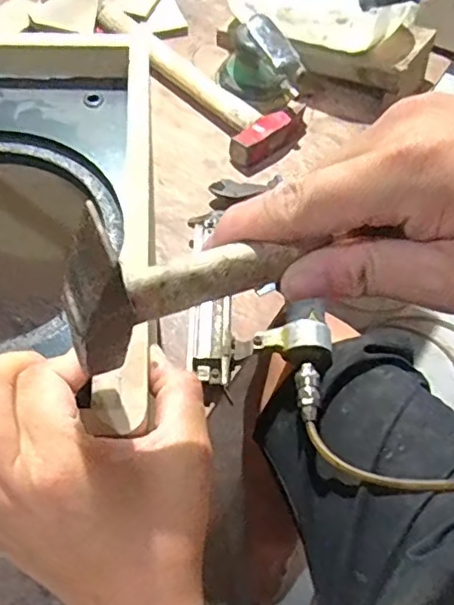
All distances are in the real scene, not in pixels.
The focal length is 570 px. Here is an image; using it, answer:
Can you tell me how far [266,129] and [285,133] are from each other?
2.05 inches

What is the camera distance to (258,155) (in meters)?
0.734

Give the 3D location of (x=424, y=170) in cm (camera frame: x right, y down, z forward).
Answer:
(6.3, -4.2, 19.1)

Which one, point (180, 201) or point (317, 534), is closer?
point (317, 534)

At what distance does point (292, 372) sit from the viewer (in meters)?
0.582

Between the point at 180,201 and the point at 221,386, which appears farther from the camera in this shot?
the point at 180,201

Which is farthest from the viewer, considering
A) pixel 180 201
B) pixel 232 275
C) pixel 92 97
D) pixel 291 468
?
pixel 180 201

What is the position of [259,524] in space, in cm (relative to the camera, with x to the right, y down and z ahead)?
(4.8, 32.7, 82.8)

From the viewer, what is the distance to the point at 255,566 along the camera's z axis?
93.2 centimetres

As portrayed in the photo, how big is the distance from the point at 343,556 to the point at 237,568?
1.624ft

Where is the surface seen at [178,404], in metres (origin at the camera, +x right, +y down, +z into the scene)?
(-0.023, 0.048, 0.264)

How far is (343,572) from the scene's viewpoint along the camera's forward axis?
495 mm

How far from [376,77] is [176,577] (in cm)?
72.1

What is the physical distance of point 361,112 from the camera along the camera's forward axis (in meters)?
0.837

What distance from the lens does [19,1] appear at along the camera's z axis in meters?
0.846

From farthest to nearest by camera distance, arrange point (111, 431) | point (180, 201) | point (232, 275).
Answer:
1. point (180, 201)
2. point (111, 431)
3. point (232, 275)

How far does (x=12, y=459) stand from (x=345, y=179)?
0.165 metres

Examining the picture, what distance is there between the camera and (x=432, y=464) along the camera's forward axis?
513 mm

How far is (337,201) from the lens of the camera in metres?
0.205

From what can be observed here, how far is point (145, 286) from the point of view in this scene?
0.205m

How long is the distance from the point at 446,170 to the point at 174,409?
0.149 metres

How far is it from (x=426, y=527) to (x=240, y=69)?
60.8 centimetres

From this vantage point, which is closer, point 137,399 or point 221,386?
point 137,399
